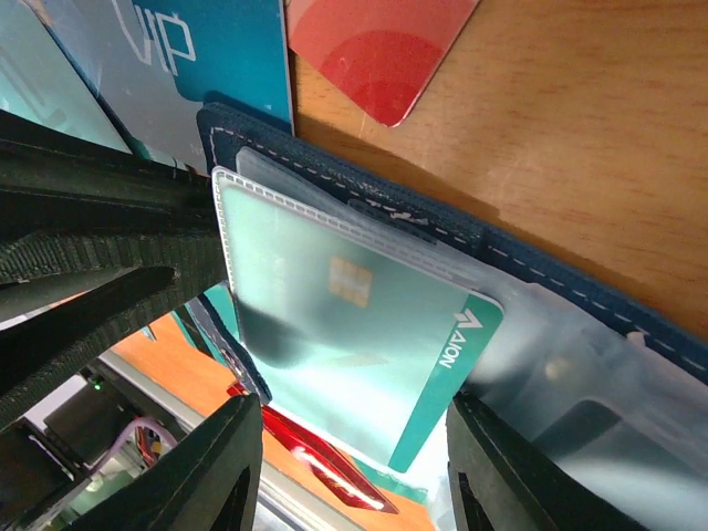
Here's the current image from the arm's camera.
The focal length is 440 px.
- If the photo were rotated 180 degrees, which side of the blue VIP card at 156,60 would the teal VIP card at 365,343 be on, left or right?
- left
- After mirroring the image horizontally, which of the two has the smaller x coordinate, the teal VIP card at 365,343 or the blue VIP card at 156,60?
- the teal VIP card
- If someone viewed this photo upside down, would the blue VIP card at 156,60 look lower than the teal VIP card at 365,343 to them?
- yes
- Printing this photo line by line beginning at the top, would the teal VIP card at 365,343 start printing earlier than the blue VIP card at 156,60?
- no
